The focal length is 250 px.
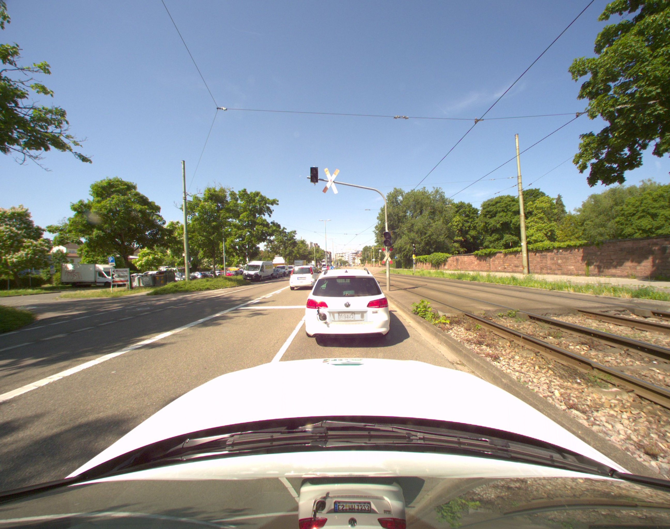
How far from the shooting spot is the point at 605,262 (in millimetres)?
13950

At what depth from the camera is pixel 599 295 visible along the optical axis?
8.45 meters

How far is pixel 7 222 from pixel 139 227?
1801cm

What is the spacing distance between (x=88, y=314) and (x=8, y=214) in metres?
32.3

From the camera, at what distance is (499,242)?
76.2 metres

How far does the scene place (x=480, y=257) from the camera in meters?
26.7

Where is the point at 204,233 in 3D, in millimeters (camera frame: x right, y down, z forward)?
(-11571, -2534, 21515)

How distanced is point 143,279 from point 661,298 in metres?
36.1

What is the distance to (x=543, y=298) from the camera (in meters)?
8.59

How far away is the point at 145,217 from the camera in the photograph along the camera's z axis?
833 inches

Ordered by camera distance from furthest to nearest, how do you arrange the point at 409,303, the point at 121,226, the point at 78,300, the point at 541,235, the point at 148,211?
the point at 541,235 → the point at 148,211 → the point at 121,226 → the point at 78,300 → the point at 409,303

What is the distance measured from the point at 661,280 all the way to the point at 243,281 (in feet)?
93.1

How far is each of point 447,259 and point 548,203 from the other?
170 ft

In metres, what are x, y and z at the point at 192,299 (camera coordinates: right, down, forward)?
(-7.65, 1.88, 13.01)

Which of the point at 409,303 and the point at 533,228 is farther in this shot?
the point at 533,228

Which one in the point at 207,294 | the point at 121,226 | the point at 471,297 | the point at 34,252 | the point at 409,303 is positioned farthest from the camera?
the point at 34,252

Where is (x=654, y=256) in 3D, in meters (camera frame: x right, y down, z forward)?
(14.75, -0.31, 11.73)

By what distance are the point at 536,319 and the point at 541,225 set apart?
77273mm

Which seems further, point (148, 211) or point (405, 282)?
point (148, 211)

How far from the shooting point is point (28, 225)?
28.6 metres

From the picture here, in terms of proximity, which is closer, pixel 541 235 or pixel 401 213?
pixel 401 213

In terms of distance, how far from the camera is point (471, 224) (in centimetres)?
7540

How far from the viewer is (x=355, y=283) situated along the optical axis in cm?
460
